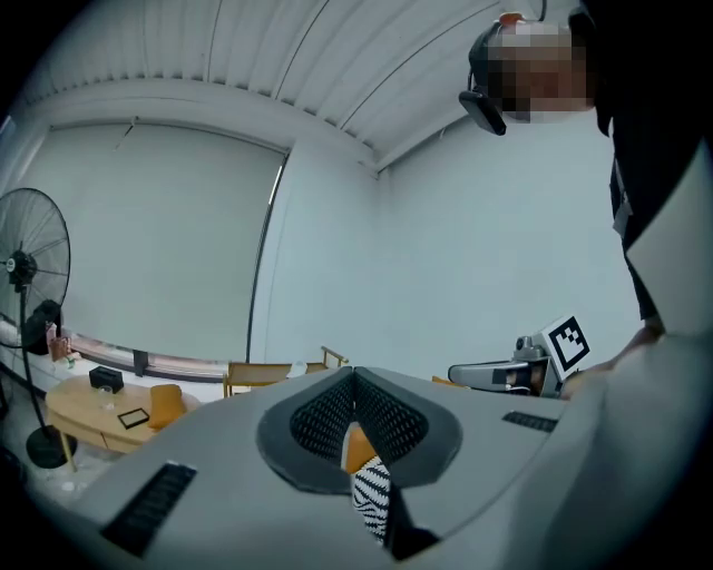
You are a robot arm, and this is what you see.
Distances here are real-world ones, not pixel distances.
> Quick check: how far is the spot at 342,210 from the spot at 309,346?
1.21 m
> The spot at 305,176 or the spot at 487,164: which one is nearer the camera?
the spot at 487,164
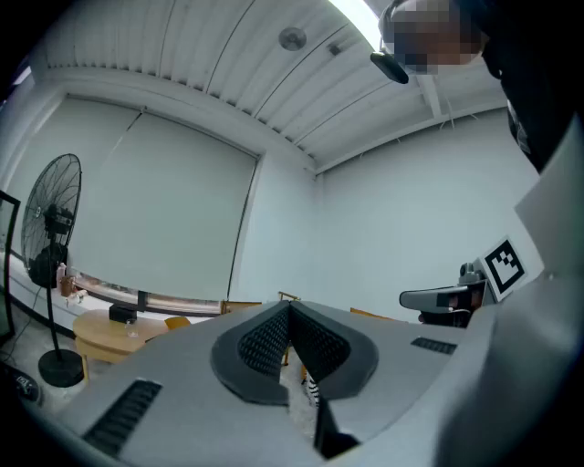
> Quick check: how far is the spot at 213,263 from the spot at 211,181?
0.92 m
